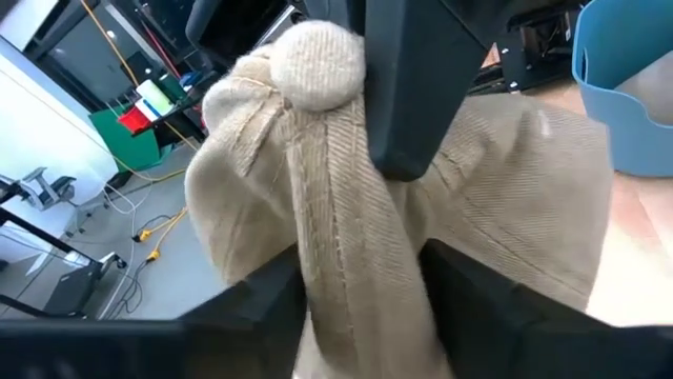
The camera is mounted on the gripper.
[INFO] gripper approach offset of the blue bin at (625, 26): 30.4 cm
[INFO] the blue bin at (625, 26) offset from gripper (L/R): right by 29.4 cm
